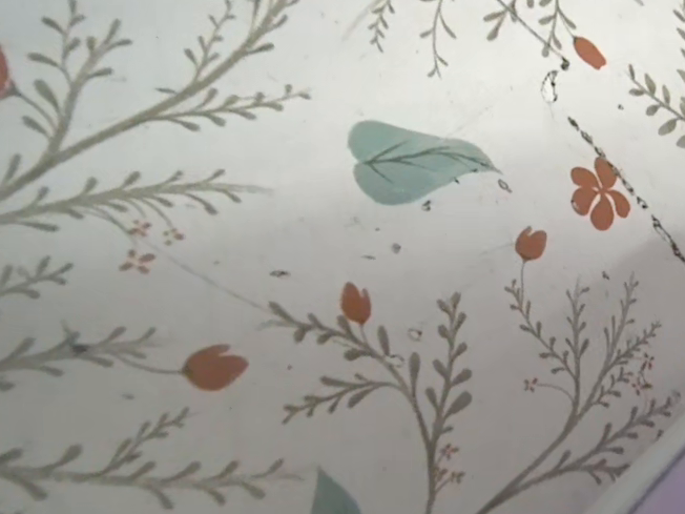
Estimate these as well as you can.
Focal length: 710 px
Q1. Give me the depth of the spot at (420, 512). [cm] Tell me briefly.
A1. It's about 13.2 centimetres away.

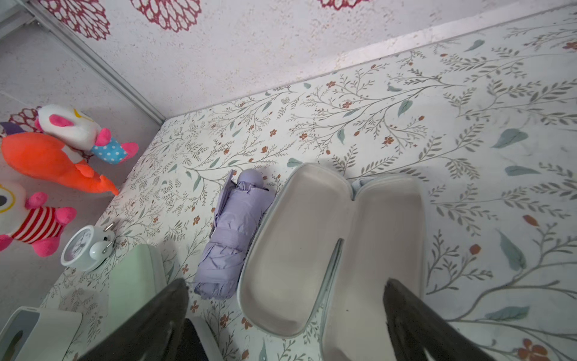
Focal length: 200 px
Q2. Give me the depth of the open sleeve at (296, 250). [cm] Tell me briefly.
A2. It's about 23.9 centimetres away.

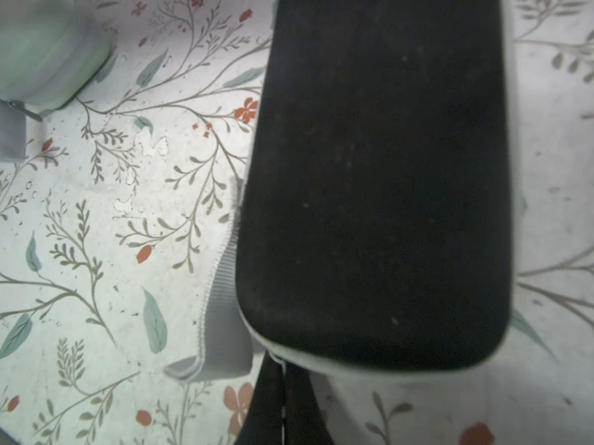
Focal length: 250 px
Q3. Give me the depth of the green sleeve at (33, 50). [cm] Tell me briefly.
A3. It's about 14.4 centimetres away.

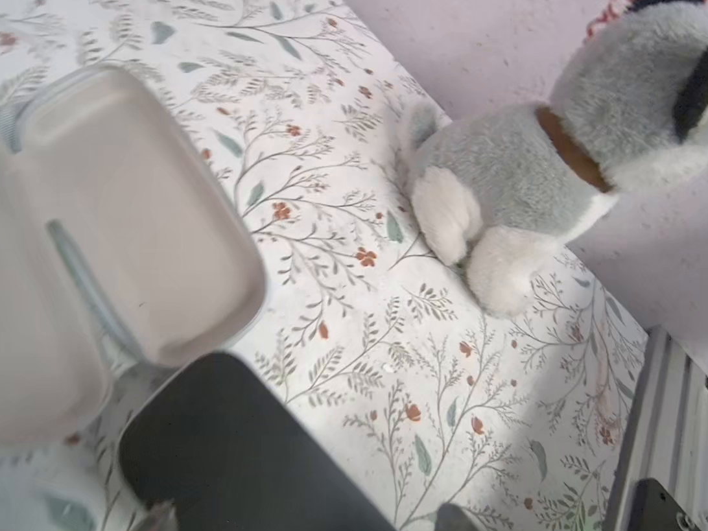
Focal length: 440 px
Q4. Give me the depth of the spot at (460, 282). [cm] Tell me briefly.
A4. It's about 39.5 centimetres away.

